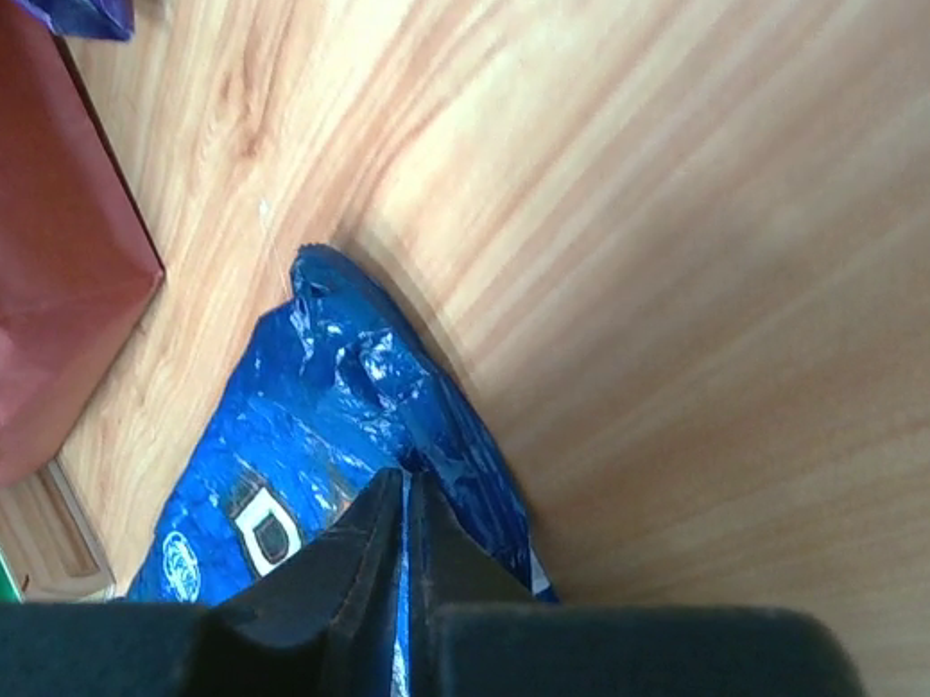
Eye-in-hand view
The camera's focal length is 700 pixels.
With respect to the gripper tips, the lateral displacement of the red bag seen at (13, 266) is 12 cm left.
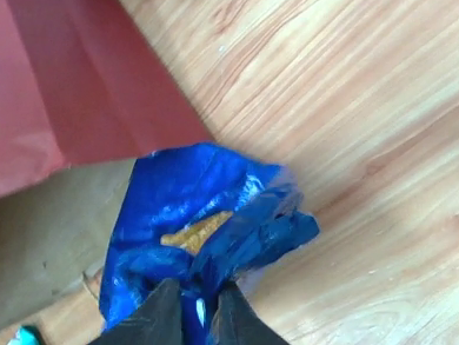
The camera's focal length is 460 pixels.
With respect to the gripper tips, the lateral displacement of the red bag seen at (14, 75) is 13 cm left.
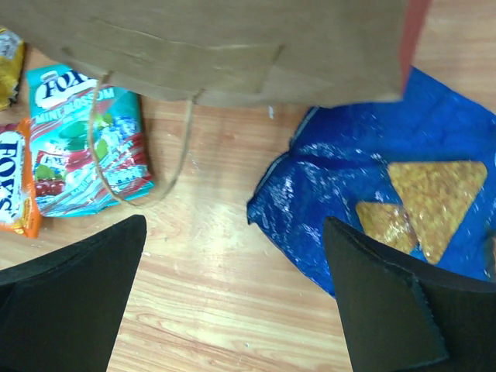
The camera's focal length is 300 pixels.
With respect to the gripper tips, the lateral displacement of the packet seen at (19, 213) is 23 cm left.
